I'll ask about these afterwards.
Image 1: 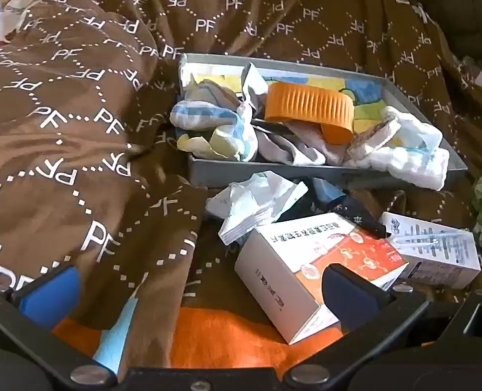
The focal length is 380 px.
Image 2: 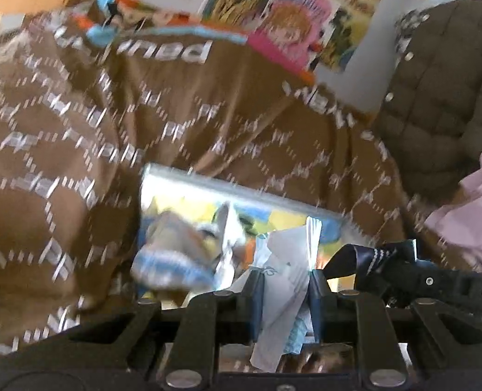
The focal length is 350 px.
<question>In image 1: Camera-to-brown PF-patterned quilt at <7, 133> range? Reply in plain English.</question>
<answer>Roughly 9.6 inches.</answer>
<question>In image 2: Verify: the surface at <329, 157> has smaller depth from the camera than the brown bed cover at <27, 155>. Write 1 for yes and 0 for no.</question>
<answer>0</answer>
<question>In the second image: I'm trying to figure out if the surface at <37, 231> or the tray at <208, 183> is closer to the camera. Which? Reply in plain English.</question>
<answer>That would be the surface at <37, 231>.</answer>
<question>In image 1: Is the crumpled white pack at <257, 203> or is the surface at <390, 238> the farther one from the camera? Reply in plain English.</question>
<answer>The surface at <390, 238> is the more distant one.</answer>
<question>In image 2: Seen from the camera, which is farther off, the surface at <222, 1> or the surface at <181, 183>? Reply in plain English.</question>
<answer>The surface at <222, 1>, it's more distant.</answer>
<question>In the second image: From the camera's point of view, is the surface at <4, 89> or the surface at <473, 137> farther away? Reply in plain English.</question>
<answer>The surface at <473, 137>, it's more distant.</answer>
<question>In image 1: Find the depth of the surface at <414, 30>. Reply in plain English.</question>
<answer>Its depth is about 26.4 inches.</answer>
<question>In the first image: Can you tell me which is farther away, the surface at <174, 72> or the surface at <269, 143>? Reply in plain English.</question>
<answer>It would be the surface at <174, 72>.</answer>
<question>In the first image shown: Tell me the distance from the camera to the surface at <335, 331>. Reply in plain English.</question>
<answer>Somewhere near 10.8 inches.</answer>
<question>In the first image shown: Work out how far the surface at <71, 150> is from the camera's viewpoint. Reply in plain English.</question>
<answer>I'd estimate 11.4 inches.</answer>
